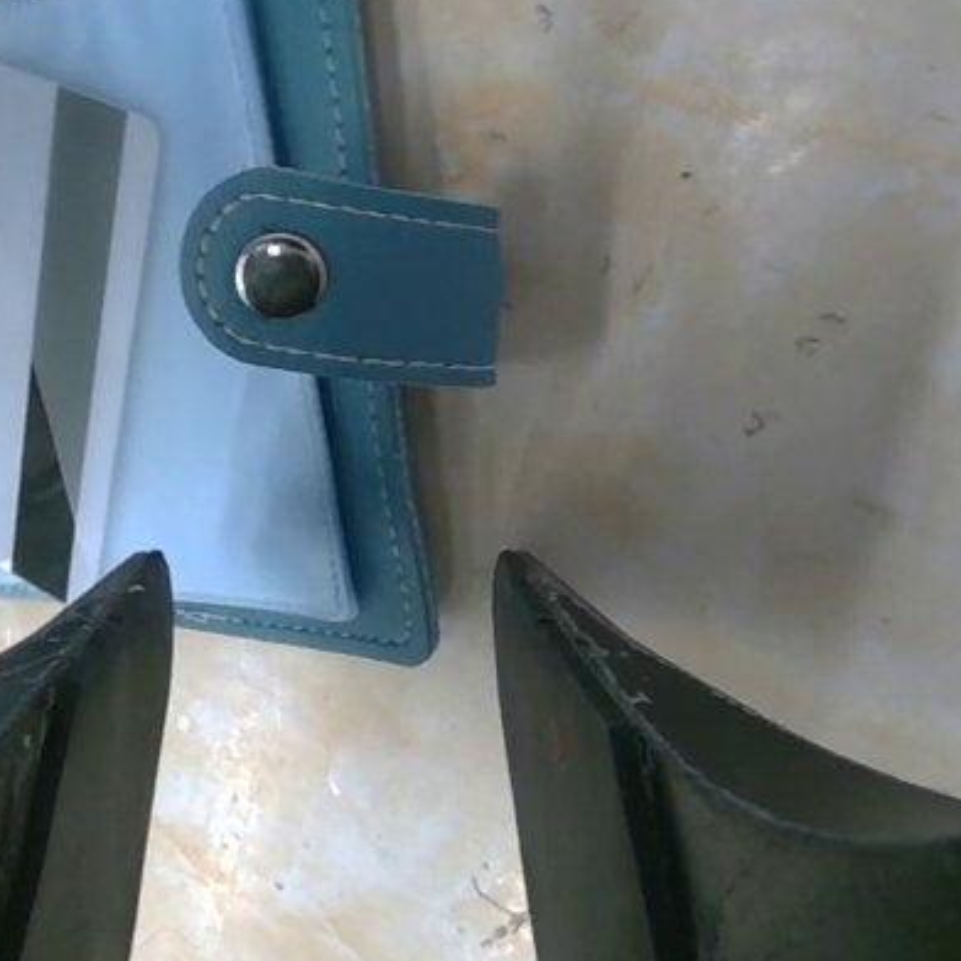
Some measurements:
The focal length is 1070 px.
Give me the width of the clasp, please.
It's about 2 cm across.

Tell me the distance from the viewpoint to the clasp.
That's 12 cm.

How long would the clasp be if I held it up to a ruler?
I'd say 4 cm.

